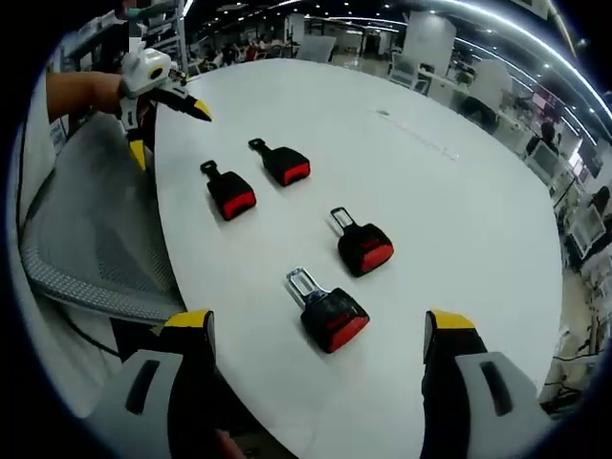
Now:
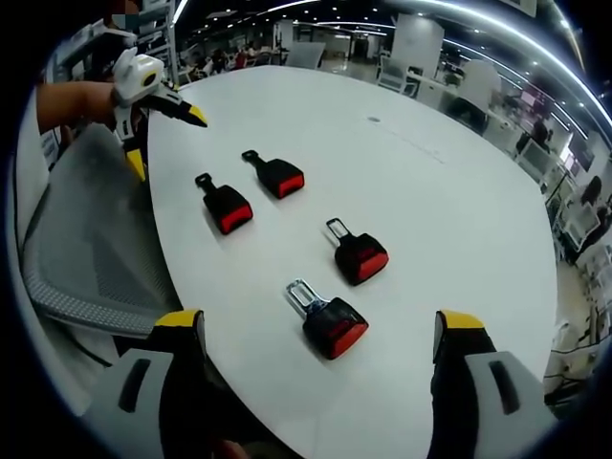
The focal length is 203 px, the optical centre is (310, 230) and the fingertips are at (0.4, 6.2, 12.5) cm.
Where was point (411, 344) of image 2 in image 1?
[410, 341]
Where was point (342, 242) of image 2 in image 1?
[346, 231]
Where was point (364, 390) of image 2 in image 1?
[360, 387]
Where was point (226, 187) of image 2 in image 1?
[230, 174]
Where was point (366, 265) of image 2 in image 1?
[370, 256]
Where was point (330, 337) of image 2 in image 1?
[328, 329]
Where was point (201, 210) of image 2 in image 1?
[204, 196]
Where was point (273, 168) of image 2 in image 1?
[279, 156]
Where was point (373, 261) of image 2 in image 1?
[377, 252]
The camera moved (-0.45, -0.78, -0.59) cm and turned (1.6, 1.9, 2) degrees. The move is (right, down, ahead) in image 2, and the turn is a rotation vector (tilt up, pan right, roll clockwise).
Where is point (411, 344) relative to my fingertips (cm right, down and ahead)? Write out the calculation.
Same point in image 1: (410, 341)
Lens distortion: too large to triangulate
Depth: about 18.3 cm
Right of the camera: about 11.5 cm
Down from the camera: about 13.0 cm
Offset = (right, down, depth) - fingertips = (11.5, 13.0, 18.3) - (0.4, 6.2, 12.5) = (11.1, 6.8, 5.8) cm
Between the fingers? no
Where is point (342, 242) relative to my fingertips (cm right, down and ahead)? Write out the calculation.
Same point in image 1: (346, 231)
Lens distortion: small
With the camera's turn undone = (346, 231) rotated by (-1.6, -1.9, -2) degrees = (339, 236)
Disparity in y = 236 - 242 = -6 px, too small to triangulate
Depth: about 24.5 cm
Right of the camera = (x - centre x) * depth / focal length = (342 - 310) * 24.5 / 203 = 3.9 cm
Down from the camera = (y - centre y) * depth / focal length = (242 - 230) * 24.5 / 203 = 1.4 cm
Offset = (right, down, depth) - fingertips = (3.9, 1.4, 24.5) - (0.4, 6.2, 12.5) = (3.5, -4.8, 12.0) cm
Between the fingers? no
